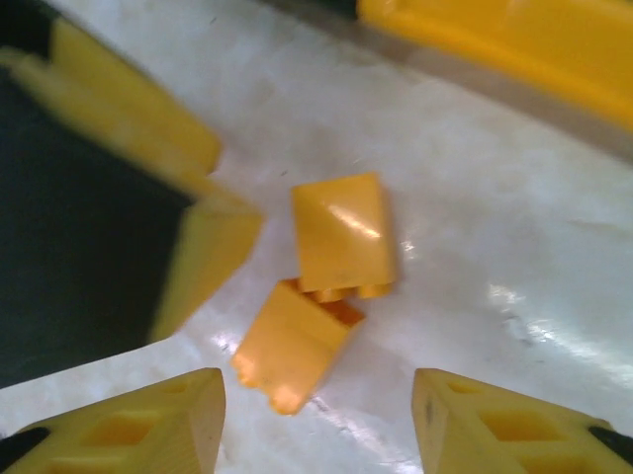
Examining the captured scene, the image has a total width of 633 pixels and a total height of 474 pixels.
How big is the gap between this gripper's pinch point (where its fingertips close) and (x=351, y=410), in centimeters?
8.0

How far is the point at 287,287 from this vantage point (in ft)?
0.462

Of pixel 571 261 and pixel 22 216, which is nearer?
pixel 22 216

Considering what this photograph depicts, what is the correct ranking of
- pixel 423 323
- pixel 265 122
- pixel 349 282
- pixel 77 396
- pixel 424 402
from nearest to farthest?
pixel 424 402
pixel 349 282
pixel 423 323
pixel 265 122
pixel 77 396

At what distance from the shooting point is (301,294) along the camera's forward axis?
140mm

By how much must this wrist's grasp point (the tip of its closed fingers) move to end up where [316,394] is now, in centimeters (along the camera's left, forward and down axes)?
(0.0, 7.5, 3.1)

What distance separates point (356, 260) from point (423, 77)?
0.278 feet

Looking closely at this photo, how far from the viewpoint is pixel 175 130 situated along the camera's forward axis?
138 millimetres

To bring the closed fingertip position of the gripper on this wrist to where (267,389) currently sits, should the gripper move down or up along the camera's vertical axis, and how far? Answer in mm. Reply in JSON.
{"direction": "down", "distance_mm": 19}

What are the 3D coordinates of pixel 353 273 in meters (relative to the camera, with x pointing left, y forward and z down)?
(-0.013, 0.133, 0.011)

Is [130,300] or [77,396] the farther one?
[77,396]

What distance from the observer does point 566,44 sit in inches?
4.35

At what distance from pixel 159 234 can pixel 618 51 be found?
0.127m

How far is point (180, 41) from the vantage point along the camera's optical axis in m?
0.198

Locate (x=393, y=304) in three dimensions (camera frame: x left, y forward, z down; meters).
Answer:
(-0.031, 0.160, 0.026)

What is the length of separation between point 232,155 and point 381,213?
3.47 inches

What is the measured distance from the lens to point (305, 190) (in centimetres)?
14.1

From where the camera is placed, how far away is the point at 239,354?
0.476ft

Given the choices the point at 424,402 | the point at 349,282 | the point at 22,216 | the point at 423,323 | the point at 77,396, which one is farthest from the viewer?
the point at 77,396

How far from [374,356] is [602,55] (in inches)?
4.98

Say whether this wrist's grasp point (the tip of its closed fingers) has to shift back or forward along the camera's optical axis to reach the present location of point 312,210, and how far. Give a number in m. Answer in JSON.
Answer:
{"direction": "forward", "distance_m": 0.046}

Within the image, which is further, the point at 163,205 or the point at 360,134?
the point at 360,134

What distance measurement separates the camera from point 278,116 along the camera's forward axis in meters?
0.179

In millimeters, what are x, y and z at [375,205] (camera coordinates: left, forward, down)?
(-20, 132, -12)

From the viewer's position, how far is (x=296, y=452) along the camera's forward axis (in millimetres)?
170

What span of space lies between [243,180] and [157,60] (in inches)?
3.32
